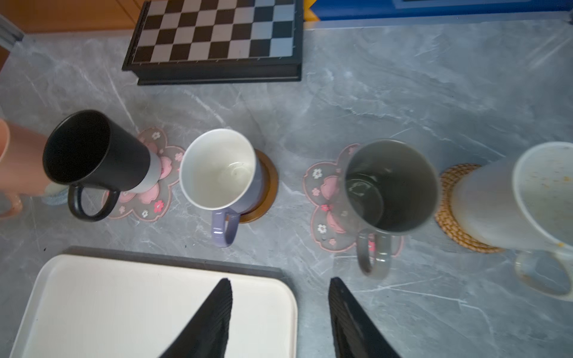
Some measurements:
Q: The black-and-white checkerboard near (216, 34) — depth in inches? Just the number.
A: 13.9
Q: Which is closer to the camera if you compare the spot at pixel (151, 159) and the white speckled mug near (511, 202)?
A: white speckled mug near (511, 202)
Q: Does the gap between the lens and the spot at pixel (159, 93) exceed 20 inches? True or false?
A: false
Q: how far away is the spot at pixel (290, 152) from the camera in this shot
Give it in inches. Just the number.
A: 12.5
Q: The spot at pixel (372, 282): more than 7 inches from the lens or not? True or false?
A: true
